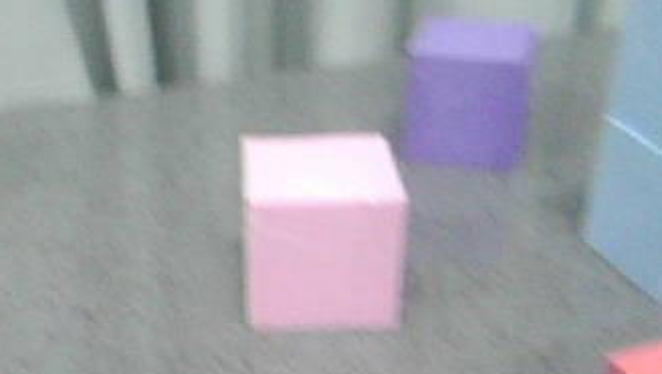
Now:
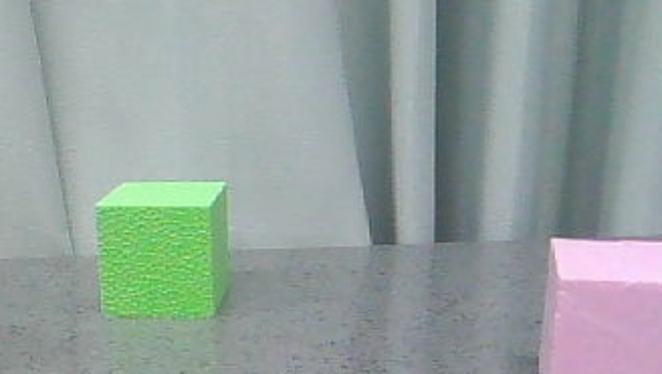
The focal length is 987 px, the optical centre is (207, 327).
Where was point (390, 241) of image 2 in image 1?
[111, 85]
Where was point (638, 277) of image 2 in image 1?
[319, 198]
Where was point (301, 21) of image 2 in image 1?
out of view
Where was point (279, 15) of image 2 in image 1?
out of view
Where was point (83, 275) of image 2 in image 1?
out of view
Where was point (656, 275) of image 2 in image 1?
[335, 193]
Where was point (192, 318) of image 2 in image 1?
out of view
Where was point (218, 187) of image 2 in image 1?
out of view
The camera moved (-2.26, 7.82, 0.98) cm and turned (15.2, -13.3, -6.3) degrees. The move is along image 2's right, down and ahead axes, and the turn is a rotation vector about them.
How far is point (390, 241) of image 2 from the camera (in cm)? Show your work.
In image 1: (111, 85)
Lens distortion: small
With the camera's turn undone = (111, 85) rotated by (-15.2, 13.3, 6.3) degrees = (354, 355)
Parallax in y = 355 − 241 = 114 px
Pixels from centre = 355 − 327 = 28 px
Depth = (focal length × move down − pixels from centre × move ahead) / parallax = (987 × 7.82 − 28 × 0.98) / 114 = (7718.34 − 27.44) / 114 = 7690.9 / 114 = 67.5 cm
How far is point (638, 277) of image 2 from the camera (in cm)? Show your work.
In image 1: (319, 198)
Lens distortion: small
With the camera's turn undone = (319, 198) rotated by (-15.2, 13.3, 6.3) degrees = (563, 489)
Parallax in y = 489 − 277 = 212 px
Pixels from centre = 489 − 327 = 162 px
Depth = (focal length × move down − pixels from centre × move ahead) / parallax = (987 × 7.82 − 162 × 0.98) / 212 = (7718.34 − 158.76) / 212 = 7559.58 / 212 = 35.7 cm
